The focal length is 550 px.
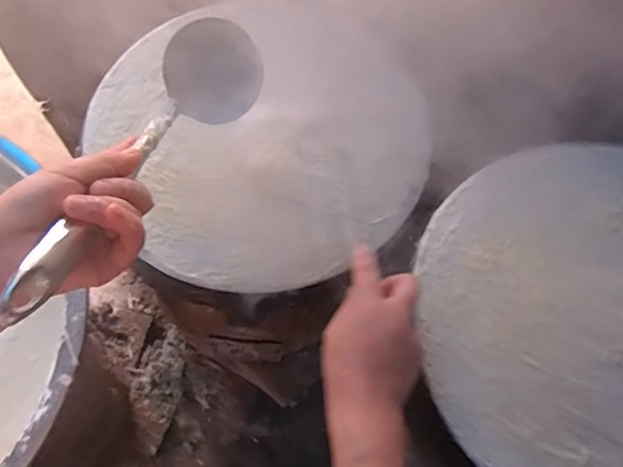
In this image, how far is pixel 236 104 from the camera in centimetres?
50.0

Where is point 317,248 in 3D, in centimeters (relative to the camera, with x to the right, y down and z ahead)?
(0.3, 1.2, 53.4)

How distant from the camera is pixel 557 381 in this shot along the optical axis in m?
0.501

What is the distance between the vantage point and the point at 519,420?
1.615 feet

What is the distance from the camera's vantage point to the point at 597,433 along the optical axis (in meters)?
0.490

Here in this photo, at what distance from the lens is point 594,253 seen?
1.802 ft

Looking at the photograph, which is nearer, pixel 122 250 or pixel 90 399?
pixel 122 250

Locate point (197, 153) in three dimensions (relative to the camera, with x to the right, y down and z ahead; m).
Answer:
(-0.122, -0.086, 0.559)

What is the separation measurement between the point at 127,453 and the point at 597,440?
106.2 centimetres

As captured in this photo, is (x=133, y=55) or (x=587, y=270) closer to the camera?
(x=587, y=270)

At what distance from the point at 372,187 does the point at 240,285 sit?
166 millimetres

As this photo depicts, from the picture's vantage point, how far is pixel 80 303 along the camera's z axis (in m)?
0.629

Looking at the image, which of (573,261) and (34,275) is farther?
(573,261)

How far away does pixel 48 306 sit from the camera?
0.686 meters

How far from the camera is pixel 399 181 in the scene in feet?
1.889

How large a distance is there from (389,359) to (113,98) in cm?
41.4

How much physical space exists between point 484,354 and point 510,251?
0.102 m

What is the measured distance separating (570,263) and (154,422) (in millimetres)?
1029

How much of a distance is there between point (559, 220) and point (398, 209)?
0.153 meters

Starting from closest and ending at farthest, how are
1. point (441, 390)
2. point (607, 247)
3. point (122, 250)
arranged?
1. point (122, 250)
2. point (441, 390)
3. point (607, 247)

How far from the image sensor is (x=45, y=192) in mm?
301

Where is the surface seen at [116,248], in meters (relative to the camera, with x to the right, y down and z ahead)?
(-0.117, 0.008, 0.319)

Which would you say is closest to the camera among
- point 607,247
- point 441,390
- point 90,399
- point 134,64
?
point 441,390
